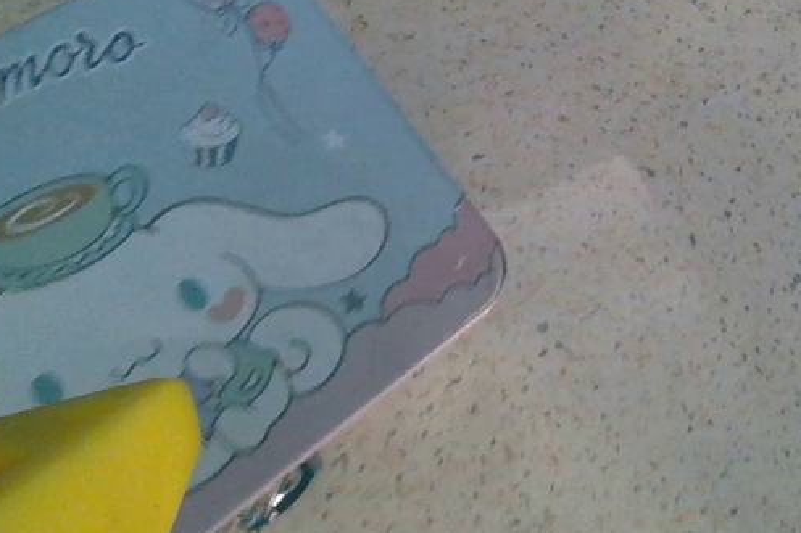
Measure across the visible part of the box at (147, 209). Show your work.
Real span ≈ 12.8 cm
Endpoints: (8, 31), (327, 438)
Span in pixels = √((327 − 8)² + (438 − 31)²) = 517 px
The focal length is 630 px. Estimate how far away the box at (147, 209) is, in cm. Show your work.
Depth = focal length × real span / span in pixels = 630 × 12.8 / 517 = 15.6 cm
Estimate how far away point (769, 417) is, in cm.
23.9
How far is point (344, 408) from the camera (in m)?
0.14
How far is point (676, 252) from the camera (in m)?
0.25
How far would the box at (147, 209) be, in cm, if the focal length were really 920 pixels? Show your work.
Depth = focal length × real span / span in pixels = 920 × 12.8 / 517 = 22.8 cm
